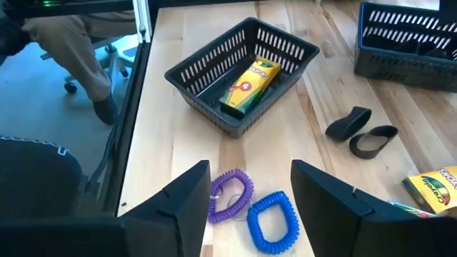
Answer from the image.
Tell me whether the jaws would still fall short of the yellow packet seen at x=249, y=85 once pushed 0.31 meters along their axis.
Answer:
No.
